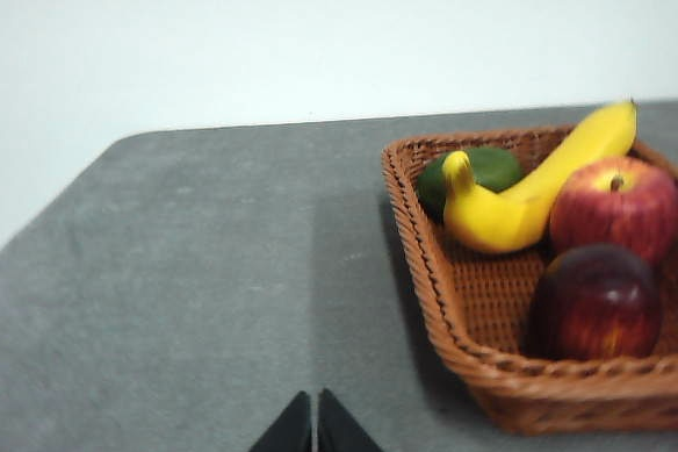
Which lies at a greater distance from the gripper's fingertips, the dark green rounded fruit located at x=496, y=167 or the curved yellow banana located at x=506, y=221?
dark green rounded fruit

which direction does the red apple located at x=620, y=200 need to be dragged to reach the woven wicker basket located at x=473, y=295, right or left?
left

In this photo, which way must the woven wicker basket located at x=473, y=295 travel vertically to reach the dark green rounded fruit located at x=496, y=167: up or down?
up

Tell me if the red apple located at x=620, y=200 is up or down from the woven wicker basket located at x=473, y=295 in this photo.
up

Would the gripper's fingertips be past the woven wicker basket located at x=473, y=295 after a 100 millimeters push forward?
No.

